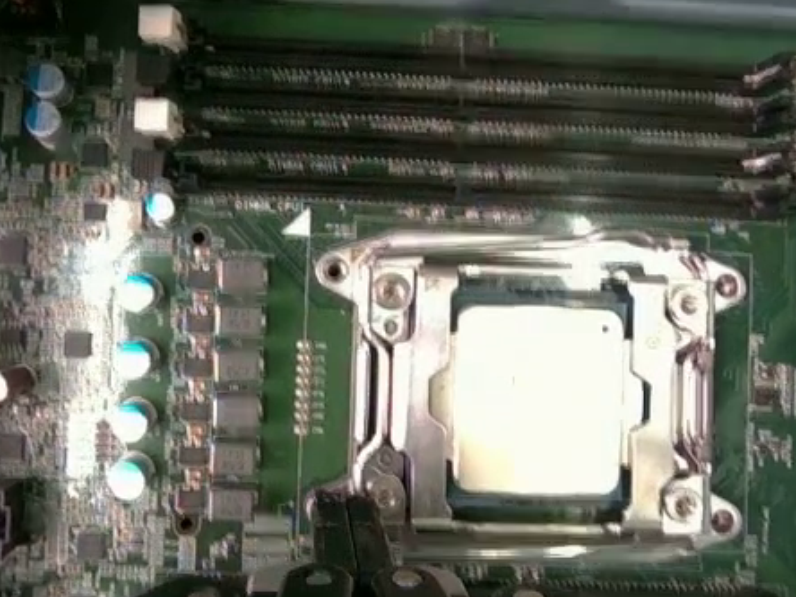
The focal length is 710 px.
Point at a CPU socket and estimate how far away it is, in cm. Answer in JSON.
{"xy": [535, 366], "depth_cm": 16.2}
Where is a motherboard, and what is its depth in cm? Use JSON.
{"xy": [535, 284], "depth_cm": 16.8}
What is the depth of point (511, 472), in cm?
16.2
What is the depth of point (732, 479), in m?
0.171
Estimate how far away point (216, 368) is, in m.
0.162
